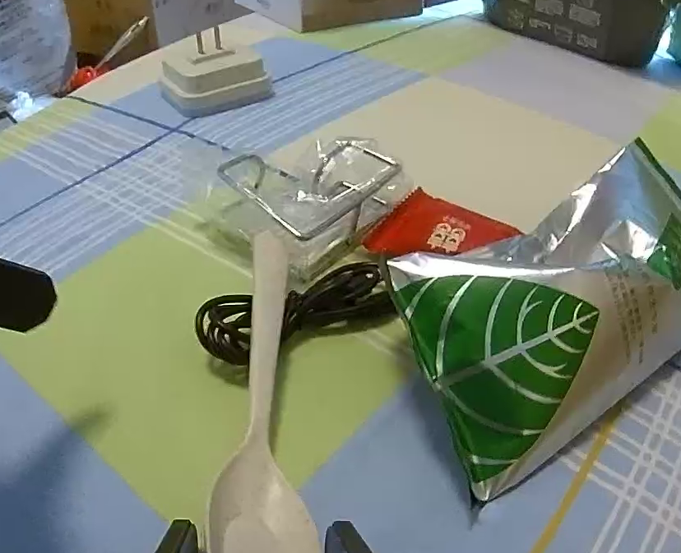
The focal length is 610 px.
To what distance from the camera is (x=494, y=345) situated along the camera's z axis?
18.6cm

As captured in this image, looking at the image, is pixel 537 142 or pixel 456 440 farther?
pixel 537 142

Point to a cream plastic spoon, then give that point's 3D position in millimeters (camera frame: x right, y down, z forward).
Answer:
(261, 543), at (-18, 63, 136)

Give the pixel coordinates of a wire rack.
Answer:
[312,198]

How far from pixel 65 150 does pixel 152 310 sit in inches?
6.91

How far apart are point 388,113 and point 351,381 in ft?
0.731

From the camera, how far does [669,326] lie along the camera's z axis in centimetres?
21.0

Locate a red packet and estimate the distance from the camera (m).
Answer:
(442,231), 0.257 m

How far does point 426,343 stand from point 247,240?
112mm

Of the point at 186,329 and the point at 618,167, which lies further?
the point at 618,167

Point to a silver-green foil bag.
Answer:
(550,329)

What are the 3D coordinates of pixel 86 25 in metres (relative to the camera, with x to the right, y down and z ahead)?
(-0.489, -0.535, 1.114)

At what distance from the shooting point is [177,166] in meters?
0.332

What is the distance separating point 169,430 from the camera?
0.637 ft

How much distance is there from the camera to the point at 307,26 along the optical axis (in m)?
0.506

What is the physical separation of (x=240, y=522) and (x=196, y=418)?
65 millimetres

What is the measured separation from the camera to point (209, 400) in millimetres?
206

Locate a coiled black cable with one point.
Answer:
[303,312]

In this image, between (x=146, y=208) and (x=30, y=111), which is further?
(x=30, y=111)

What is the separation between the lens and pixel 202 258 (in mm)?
268

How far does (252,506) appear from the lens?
14.3cm

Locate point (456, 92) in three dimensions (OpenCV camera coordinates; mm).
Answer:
(83, -130, 415)
